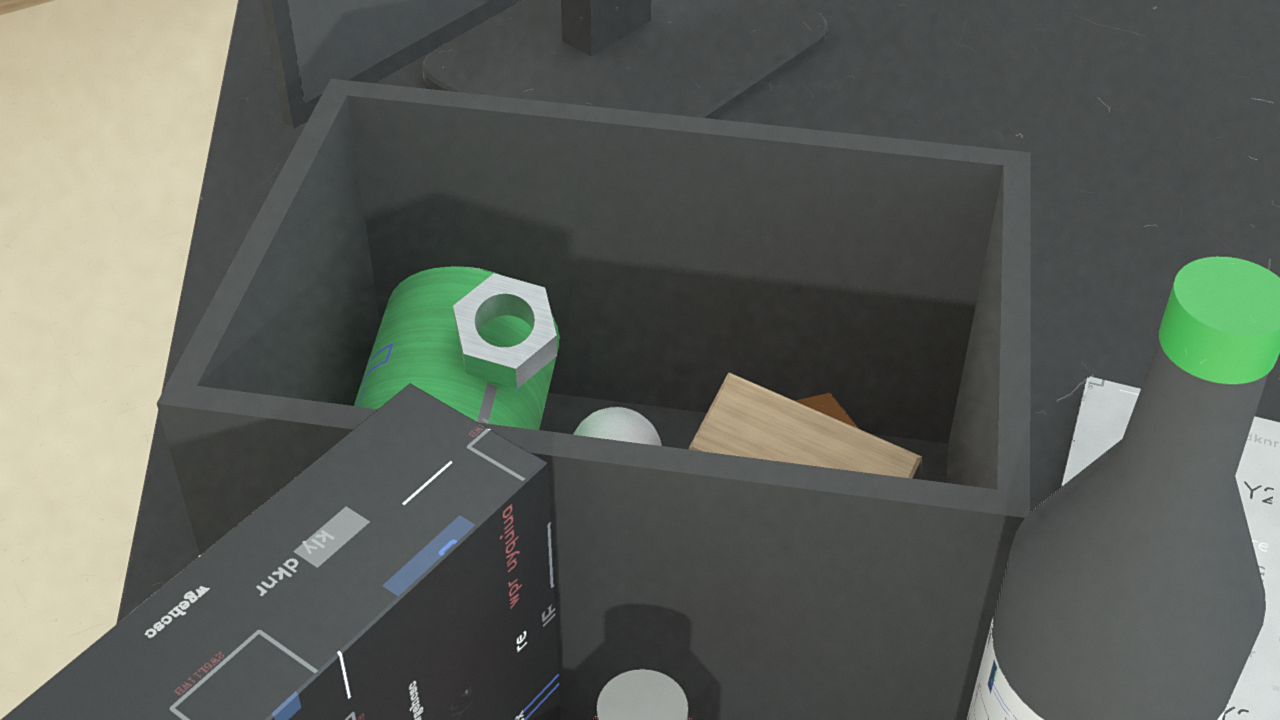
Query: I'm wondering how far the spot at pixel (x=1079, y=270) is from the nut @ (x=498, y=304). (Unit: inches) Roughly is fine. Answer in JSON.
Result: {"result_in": 14}
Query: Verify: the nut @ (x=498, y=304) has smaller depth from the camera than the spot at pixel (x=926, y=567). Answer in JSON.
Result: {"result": false}
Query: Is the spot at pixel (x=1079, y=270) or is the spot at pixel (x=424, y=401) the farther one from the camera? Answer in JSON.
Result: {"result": "spot at pixel (x=1079, y=270)"}
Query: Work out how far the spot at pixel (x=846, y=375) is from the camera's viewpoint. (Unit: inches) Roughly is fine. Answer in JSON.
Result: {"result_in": 30}
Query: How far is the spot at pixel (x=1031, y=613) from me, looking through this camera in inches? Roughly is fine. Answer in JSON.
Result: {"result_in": 19}
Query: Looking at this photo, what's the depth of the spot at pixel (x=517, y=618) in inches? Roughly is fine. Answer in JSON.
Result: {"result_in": 21}
